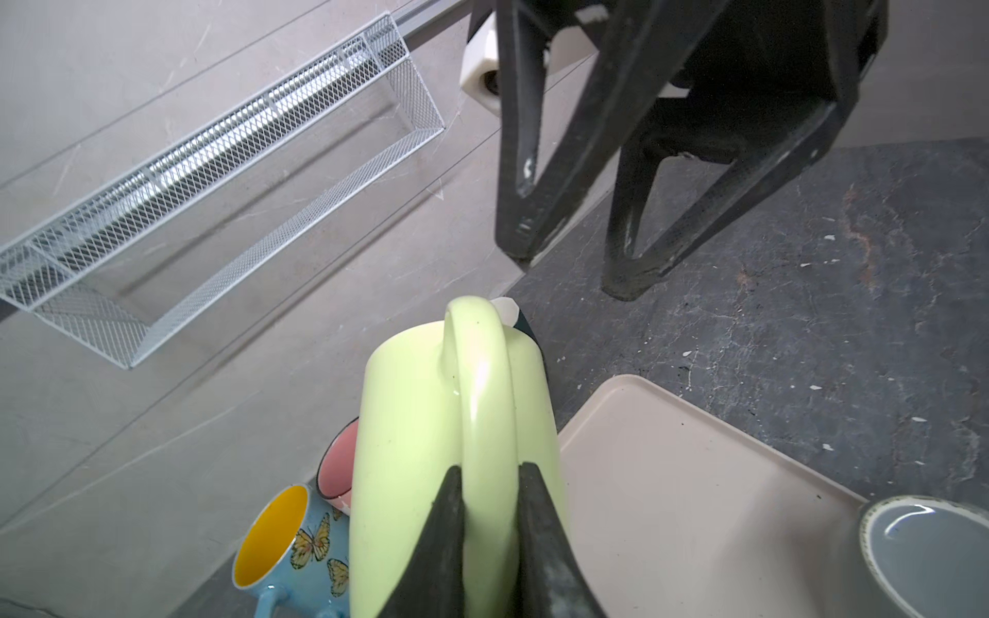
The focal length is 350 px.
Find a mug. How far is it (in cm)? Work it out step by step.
Location: (427, 365)
Edge pixels: (355, 457), (559, 457)
Apparent size = 559 − 355 = 204 px
Real size ≈ 7.0 cm
Distance from the camera = focal length × real size / apparent size = 350 × 7.0 / 204 = 12.0 cm
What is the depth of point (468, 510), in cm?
7.3
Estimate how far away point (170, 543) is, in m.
0.502
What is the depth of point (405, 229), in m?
0.574
